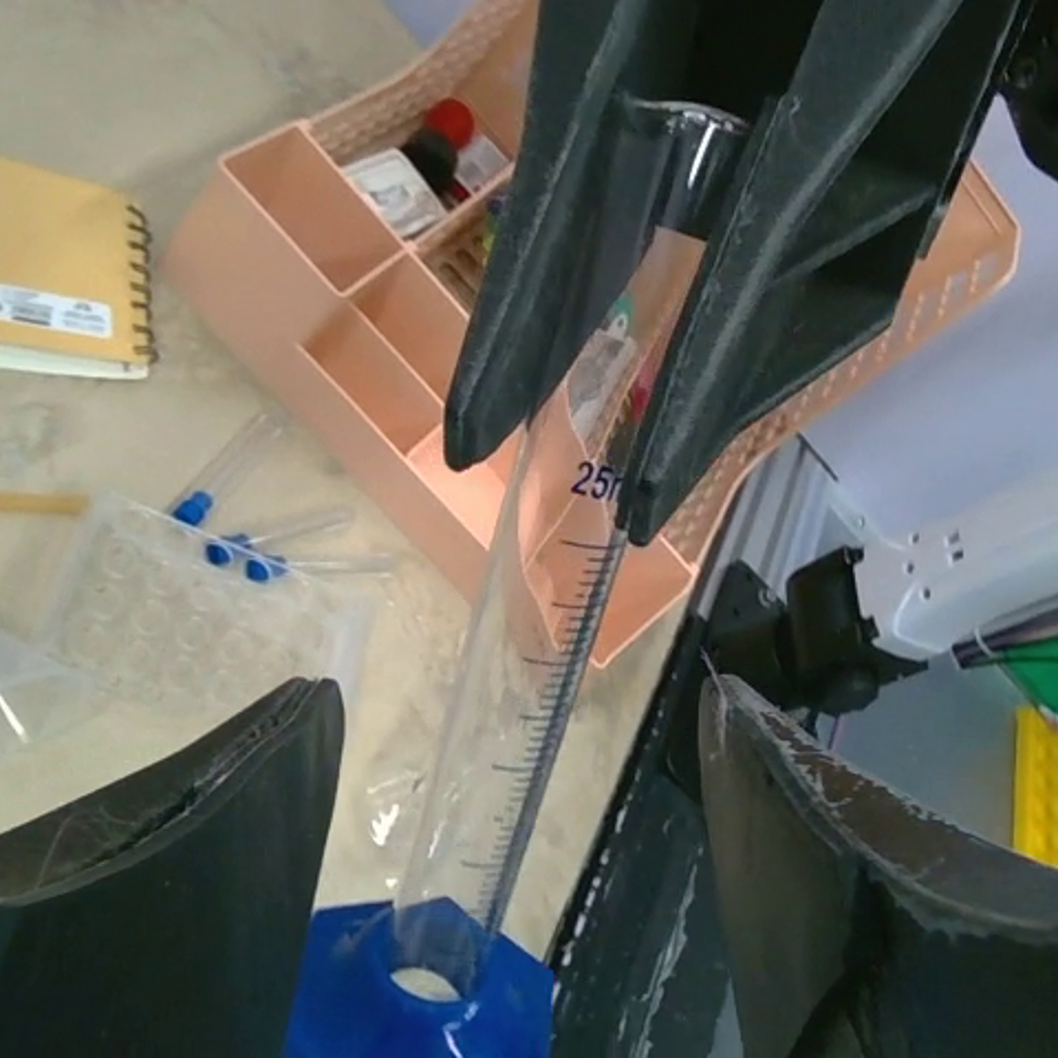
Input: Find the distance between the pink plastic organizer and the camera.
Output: 49.6 centimetres.
